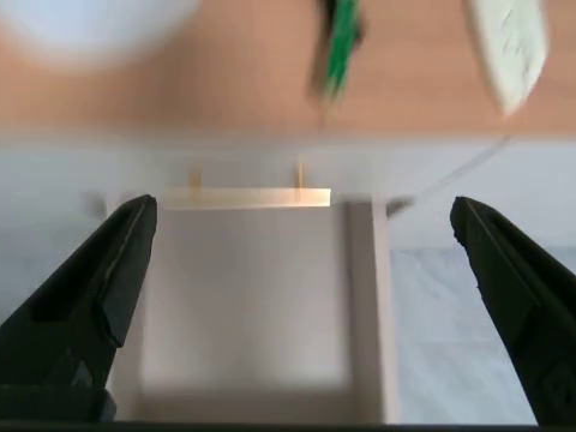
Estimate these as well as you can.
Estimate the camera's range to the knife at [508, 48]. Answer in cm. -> 22.4 centimeters
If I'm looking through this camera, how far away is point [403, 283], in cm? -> 98.7 centimeters
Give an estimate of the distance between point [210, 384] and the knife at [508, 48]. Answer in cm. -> 56.1 centimeters
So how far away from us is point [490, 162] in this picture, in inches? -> 12.1 inches
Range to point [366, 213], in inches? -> 20.6 inches
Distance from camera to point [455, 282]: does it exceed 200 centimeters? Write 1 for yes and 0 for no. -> 0
